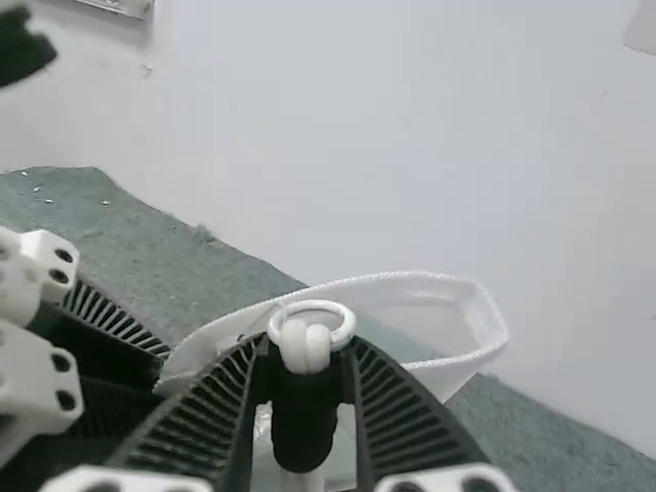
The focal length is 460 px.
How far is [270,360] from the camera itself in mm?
123

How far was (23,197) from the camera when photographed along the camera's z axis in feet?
1.941

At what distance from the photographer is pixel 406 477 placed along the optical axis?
0.262 feet

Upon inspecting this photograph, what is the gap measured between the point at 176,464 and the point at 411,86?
446 millimetres

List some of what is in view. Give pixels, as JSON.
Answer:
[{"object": "pouch", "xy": [429, 312]}]

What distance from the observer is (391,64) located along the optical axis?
0.472 m

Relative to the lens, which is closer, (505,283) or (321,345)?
(321,345)

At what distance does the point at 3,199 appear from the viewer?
1.890 ft

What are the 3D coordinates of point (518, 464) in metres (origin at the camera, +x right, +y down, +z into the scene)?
(0.149, 0.181, 0.385)

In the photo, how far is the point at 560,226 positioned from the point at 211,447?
41.9 cm

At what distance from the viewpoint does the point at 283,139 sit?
547 mm

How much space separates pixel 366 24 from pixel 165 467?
0.480 metres

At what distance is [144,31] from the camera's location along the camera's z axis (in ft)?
1.995

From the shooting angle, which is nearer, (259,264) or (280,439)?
(280,439)

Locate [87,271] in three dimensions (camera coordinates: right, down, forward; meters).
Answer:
(-0.262, 0.026, 0.484)

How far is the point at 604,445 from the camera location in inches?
17.07

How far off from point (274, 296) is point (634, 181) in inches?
14.59

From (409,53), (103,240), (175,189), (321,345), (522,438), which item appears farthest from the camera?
(175,189)
